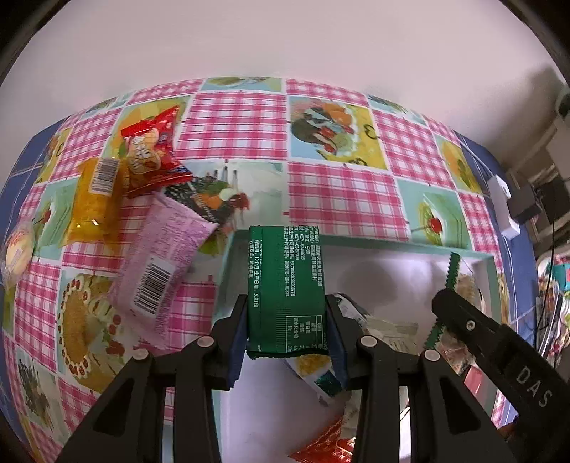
[request] The green snack packet at (285, 285) nearer to the lens than the pink packet at (160, 264)?
[reply] Yes.
[request] Please report how much more distance separates the camera from the spot at pixel (436, 200) than from the red packet at (153, 150).
[reply] ~2.8 inches.
[request] For this image, determine the depth of the spot at pixel (357, 150).
[reply] ~9.0 inches.
[request] From where this photo was taken, how far away is the spot at pixel (405, 211)?
[reply] ~8.2 inches.
[request] Report the depth value at the spot at pixel (400, 221).
[reply] ~8.0 inches.
[request] the depth at the spot at pixel (364, 73)?
[reply] ~9.7 inches.
